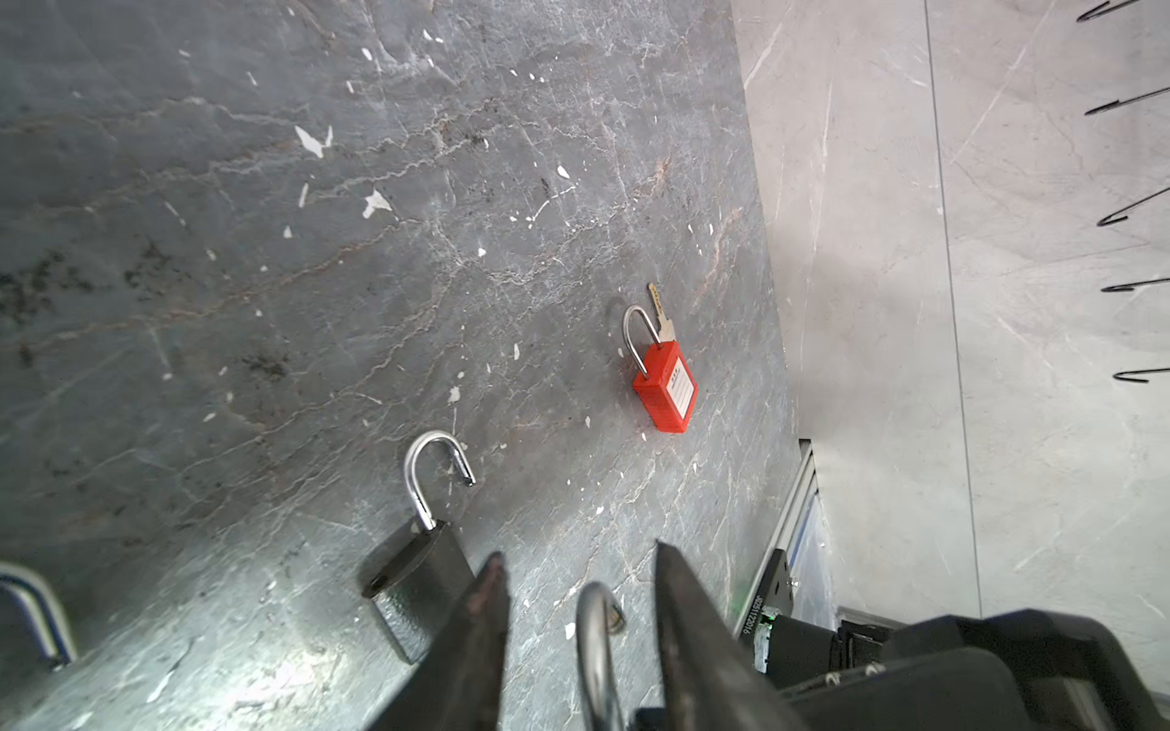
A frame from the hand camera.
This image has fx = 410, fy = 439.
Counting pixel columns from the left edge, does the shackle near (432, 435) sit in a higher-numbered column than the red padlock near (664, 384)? no
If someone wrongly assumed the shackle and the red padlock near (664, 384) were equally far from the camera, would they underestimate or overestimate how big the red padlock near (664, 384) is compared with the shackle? underestimate
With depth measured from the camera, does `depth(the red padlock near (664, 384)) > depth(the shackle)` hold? yes
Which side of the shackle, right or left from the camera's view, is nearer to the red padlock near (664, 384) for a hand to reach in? right
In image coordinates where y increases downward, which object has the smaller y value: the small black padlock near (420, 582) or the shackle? the shackle
